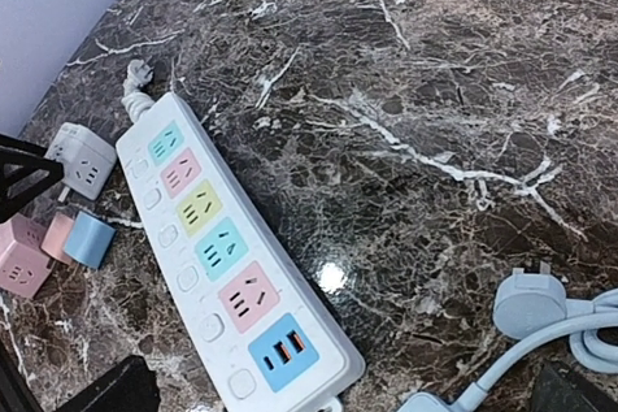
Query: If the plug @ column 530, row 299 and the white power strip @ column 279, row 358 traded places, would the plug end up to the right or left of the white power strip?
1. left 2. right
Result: 1.
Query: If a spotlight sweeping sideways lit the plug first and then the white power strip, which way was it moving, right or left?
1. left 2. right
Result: 1.
